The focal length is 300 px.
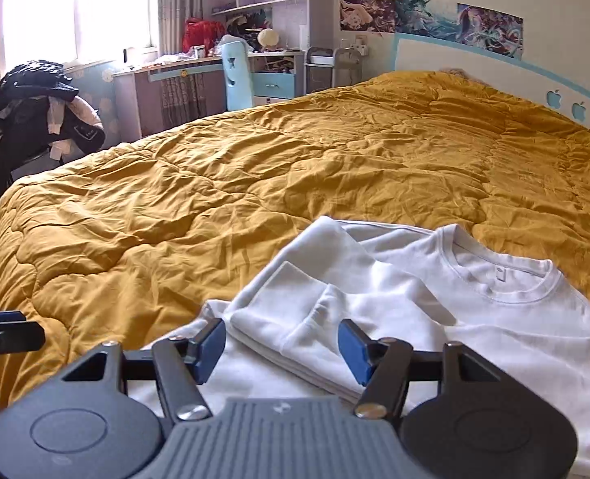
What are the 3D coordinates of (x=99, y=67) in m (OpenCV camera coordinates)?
(-1.516, -1.386, 1.755)

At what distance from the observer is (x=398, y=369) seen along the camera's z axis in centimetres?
7.4

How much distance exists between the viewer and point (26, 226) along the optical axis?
11.90 inches

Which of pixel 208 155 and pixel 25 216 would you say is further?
pixel 208 155

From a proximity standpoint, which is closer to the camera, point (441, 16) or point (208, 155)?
point (208, 155)

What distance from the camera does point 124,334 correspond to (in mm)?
197

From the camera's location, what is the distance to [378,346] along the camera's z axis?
9.2 cm

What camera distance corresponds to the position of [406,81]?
1258 millimetres

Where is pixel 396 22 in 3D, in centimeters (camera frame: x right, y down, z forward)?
(64.4, -136.4, 146.8)

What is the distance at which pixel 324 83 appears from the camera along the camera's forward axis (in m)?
1.68

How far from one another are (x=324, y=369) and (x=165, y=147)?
21.77 inches

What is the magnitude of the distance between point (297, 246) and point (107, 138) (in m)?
2.44

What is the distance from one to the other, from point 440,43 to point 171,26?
2.10 meters

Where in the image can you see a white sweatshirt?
(429, 304)

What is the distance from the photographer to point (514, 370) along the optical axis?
0.572ft

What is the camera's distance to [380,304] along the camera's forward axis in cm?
23.4

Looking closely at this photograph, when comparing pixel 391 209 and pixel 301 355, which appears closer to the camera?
pixel 301 355

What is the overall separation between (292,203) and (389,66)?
1.75 metres
